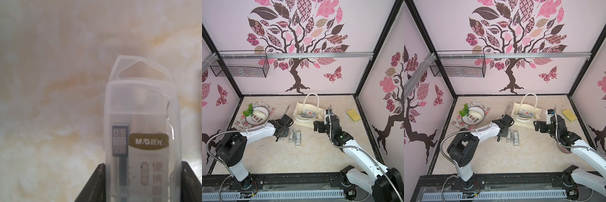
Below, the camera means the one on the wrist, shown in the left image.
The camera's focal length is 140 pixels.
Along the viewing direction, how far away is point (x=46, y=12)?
about 0.156 m
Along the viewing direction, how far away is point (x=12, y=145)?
about 0.191 m
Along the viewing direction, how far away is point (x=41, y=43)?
about 0.162 m
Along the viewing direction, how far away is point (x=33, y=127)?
about 0.177 m
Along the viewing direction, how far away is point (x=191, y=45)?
about 0.102 m
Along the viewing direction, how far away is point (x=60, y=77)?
about 0.157 m
